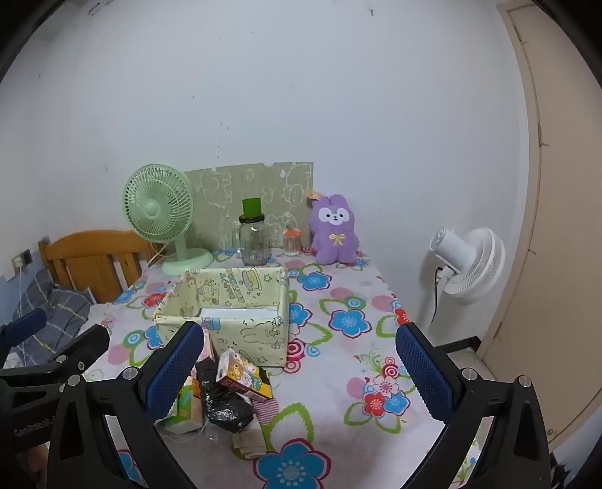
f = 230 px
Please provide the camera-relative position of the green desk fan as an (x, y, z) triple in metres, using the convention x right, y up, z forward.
-0.349, 0.157, 0.481
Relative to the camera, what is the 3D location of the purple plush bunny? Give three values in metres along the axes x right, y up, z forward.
0.101, 0.044, 0.641
